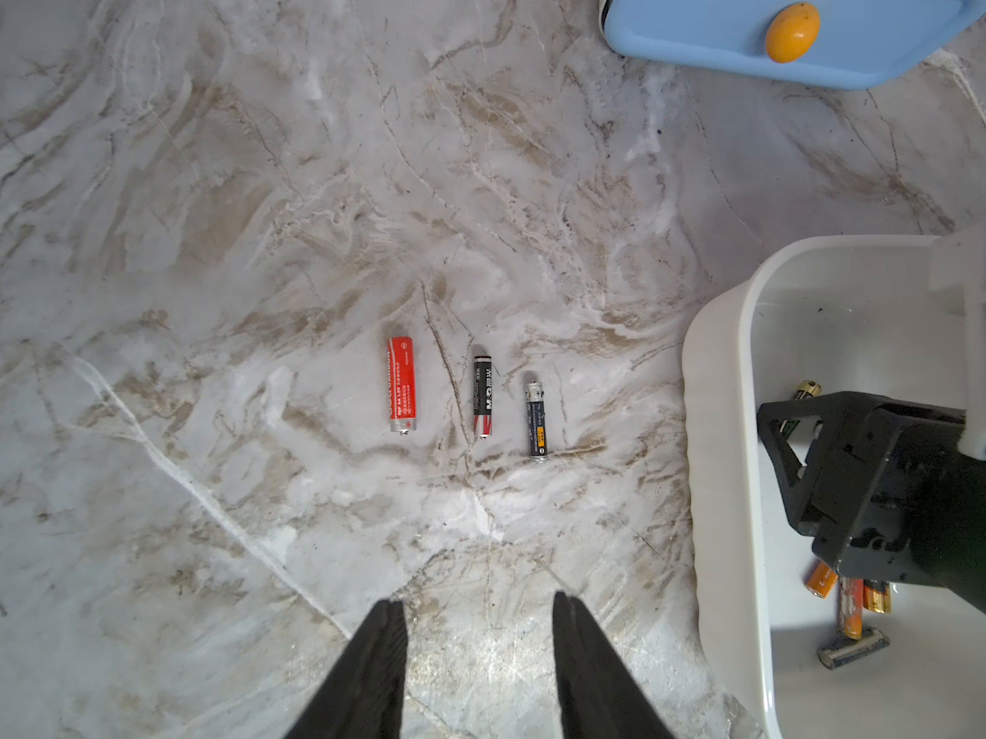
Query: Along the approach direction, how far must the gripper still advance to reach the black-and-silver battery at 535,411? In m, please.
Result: about 0.139 m
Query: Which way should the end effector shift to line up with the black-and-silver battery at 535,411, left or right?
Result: right
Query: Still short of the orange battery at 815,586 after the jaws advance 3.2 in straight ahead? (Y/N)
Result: Y
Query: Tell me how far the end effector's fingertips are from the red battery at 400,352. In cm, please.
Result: about 14.9 cm
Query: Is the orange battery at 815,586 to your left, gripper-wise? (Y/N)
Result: N
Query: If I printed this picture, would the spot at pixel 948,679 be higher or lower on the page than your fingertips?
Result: lower
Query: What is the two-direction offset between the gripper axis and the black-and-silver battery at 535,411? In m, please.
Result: right 0.030 m, down 0.030 m
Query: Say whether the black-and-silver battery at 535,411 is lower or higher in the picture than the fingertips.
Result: higher
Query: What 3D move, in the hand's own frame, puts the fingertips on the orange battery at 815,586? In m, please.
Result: right 0.203 m, down 0.127 m, forward 0.110 m
